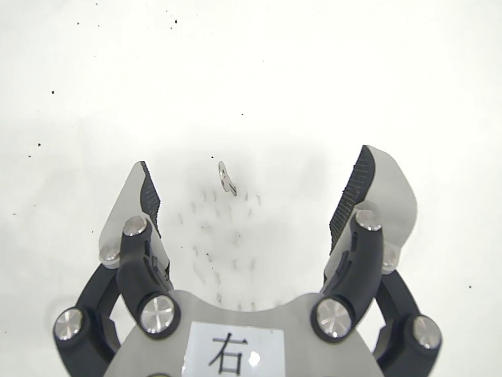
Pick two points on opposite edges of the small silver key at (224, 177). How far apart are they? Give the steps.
Actual span ≈ 2.2 cm
Edges: (218, 165), (233, 195)
Apparent span = √((233 − 218)² + (195 − 165)²) = 34 px
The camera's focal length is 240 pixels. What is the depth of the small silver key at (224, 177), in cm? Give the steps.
Depth = focal length × actual span ÷ apparent span = 240 × 2.2 ÷ 34 = 15.5 cm
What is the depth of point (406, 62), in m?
0.155
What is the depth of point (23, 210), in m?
0.169
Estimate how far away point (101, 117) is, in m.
0.165
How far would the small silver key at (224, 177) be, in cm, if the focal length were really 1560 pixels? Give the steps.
Depth = focal length × actual span ÷ apparent span = 1560 × 2.2 ÷ 34 = 100.9 cm
